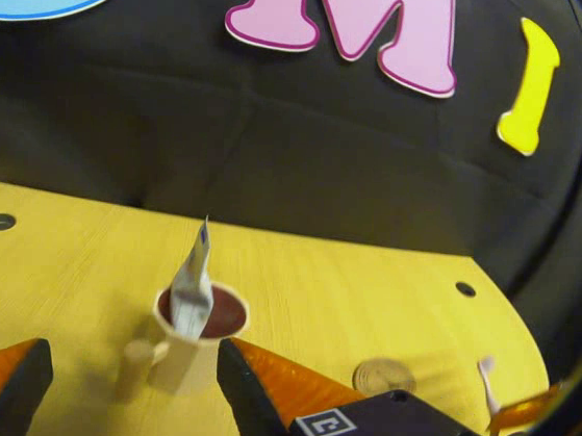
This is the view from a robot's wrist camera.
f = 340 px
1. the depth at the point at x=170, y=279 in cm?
37.2 centimeters
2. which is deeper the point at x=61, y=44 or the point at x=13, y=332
the point at x=61, y=44
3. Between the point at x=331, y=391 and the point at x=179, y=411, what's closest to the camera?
the point at x=331, y=391
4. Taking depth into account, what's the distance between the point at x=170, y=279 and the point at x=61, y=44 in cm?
36.9 centimeters
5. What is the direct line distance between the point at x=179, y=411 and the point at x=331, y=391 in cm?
19.1 centimeters
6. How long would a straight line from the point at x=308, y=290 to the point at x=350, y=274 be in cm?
9.9 centimeters
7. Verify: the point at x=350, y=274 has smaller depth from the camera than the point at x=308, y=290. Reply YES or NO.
NO
